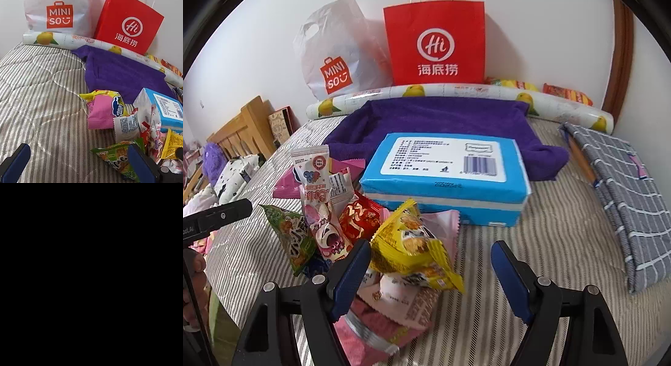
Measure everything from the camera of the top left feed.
Which one is closer to the lens, the striped quilt seen at column 22, row 102 or the green snack packet seen at column 117, row 156, in this image?

I'd say the green snack packet.

The spot at pixel column 116, row 89 — depth in inches?

10.1 inches or so.

Compute the depth of the spot at pixel column 81, row 41 in camera coordinates. Give it in inches.

15.0 inches or so.

